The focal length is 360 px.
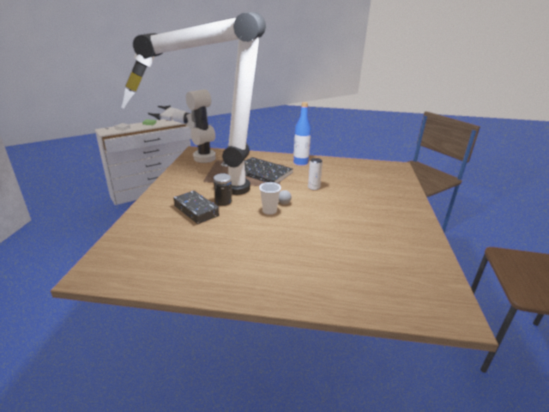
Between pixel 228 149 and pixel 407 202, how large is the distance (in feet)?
2.535

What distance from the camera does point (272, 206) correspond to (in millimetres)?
1384

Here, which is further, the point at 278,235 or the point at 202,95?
the point at 202,95

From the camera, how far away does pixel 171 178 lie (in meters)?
1.655

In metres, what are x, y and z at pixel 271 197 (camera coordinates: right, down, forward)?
(-0.011, -0.030, 1.359)

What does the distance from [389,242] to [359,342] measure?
86.5 centimetres

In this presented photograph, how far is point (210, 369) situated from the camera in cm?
173.8

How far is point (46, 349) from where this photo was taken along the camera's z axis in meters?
1.808

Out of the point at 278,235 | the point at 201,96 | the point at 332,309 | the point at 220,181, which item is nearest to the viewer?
the point at 332,309

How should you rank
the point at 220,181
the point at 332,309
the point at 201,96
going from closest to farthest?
1. the point at 332,309
2. the point at 220,181
3. the point at 201,96

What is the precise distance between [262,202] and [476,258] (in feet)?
6.248

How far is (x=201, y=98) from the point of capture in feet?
5.514

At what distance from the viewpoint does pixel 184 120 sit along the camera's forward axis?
6.723 feet

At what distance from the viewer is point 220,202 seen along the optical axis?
1433 mm

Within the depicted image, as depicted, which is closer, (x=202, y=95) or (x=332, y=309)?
(x=332, y=309)

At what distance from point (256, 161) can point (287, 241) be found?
650 millimetres

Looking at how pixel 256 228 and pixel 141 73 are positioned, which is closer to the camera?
pixel 256 228

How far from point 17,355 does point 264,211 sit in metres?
1.455

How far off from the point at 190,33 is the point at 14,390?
170.9 cm

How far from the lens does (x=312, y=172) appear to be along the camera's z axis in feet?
5.081

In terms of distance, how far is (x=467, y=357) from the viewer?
6.026 ft

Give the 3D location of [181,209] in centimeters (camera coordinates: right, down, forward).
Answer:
(-35.7, 1.2, 139.4)

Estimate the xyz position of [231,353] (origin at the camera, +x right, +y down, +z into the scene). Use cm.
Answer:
(-21.7, 73.7, 182.0)
